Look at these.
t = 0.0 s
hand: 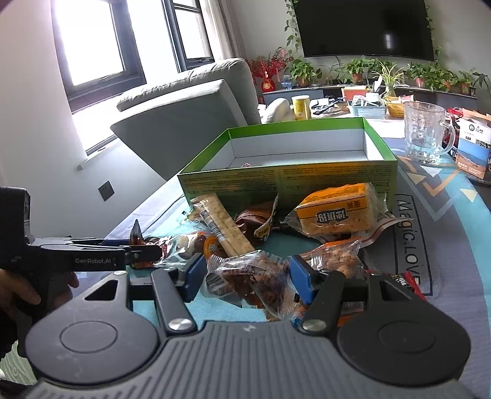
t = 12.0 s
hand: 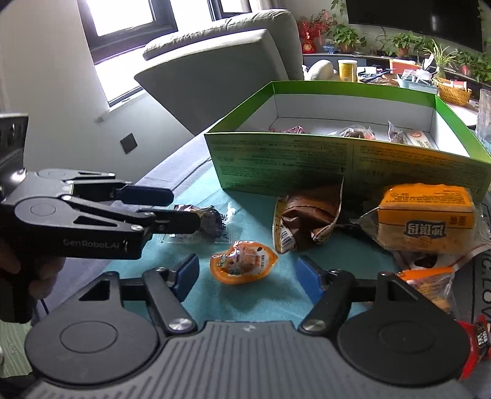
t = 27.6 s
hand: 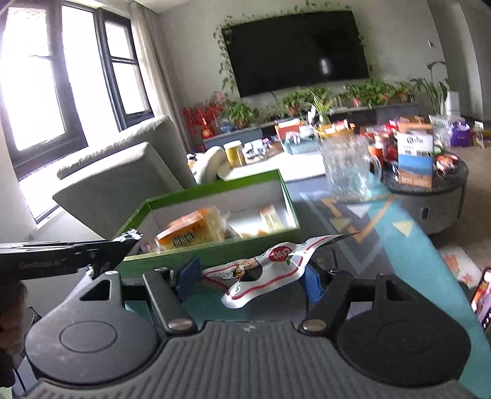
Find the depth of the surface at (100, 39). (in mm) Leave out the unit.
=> 1378
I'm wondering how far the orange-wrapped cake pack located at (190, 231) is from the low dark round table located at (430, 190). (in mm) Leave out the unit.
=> 817
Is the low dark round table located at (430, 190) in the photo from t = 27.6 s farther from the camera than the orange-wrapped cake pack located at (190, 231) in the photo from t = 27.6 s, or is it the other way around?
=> low dark round table
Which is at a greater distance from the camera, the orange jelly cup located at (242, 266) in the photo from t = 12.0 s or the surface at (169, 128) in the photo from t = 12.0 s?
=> surface at (169, 128) in the photo from t = 12.0 s
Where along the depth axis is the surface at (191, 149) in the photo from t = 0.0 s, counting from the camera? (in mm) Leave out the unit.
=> 880
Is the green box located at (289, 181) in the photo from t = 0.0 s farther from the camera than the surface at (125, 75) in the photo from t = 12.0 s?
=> No.
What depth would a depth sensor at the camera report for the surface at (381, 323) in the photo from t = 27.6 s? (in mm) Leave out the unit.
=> 50
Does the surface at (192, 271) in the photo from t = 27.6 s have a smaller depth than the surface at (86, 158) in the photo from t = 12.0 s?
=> Yes.
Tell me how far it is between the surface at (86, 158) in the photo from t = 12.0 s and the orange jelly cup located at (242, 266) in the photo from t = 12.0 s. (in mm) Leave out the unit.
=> 1097
